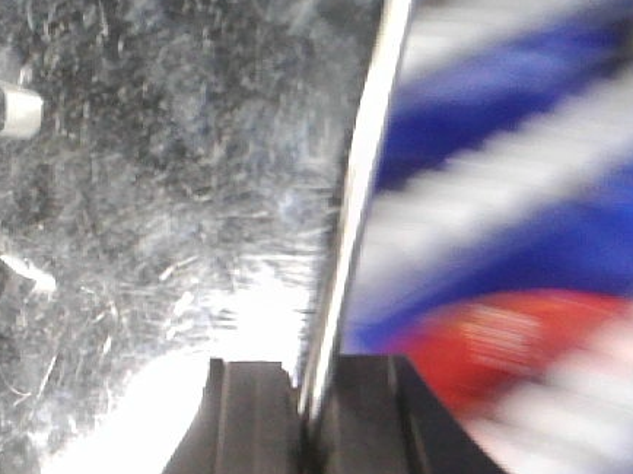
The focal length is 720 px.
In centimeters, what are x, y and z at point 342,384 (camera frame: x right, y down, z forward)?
(0.4, 2.2, 10.8)

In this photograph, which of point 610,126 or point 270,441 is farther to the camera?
point 610,126

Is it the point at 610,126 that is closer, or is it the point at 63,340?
the point at 63,340

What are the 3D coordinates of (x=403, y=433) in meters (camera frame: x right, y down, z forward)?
(0.011, 0.026, 0.096)

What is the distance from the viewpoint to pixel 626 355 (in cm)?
34.1

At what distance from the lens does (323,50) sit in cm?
14.2

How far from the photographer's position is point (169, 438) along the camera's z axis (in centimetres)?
15.1

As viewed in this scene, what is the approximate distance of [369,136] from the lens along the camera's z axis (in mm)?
143

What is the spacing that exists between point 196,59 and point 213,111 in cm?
1.2

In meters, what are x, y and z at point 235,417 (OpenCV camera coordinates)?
(-0.011, 0.025, 0.100)

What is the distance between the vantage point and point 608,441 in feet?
1.02

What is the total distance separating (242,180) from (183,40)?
0.03 m

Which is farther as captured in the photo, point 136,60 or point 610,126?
point 610,126

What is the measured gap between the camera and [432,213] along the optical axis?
1.419 ft

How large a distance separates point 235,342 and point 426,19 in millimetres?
467

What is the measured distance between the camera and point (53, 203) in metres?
0.16

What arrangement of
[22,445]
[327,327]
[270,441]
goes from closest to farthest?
[270,441]
[327,327]
[22,445]

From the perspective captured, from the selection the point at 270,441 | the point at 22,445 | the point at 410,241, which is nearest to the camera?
the point at 270,441

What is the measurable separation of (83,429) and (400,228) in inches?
11.49

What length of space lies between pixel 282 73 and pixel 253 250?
1.43 inches

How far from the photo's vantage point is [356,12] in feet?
0.46

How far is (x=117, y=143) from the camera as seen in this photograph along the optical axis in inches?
5.98

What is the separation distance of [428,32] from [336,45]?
1.415ft
